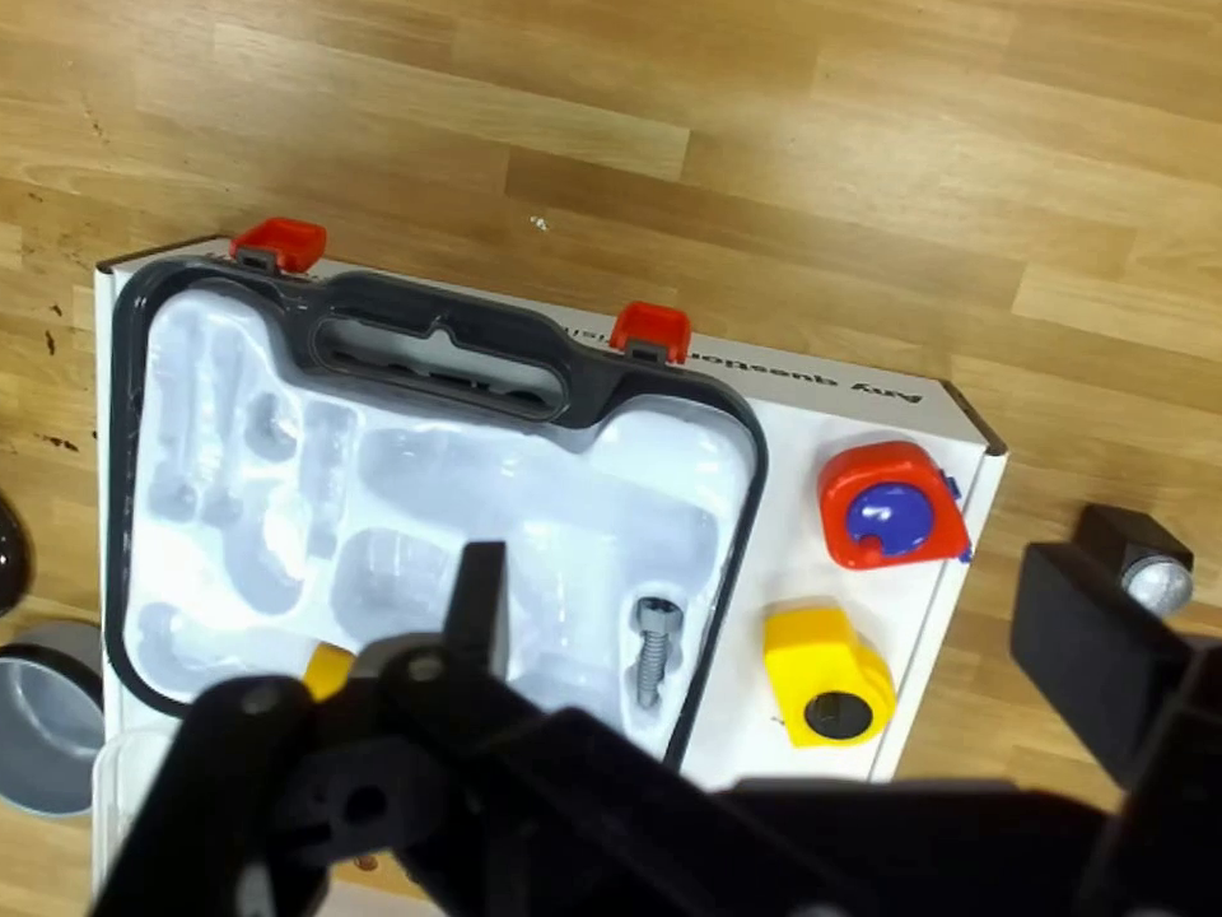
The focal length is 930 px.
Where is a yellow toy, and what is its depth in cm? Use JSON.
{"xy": [826, 666], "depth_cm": 41.5}
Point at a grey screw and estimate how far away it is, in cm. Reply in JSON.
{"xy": [657, 613], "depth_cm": 39.7}
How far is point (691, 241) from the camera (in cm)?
50.3
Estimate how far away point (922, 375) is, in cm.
51.3
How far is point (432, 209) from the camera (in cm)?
51.8
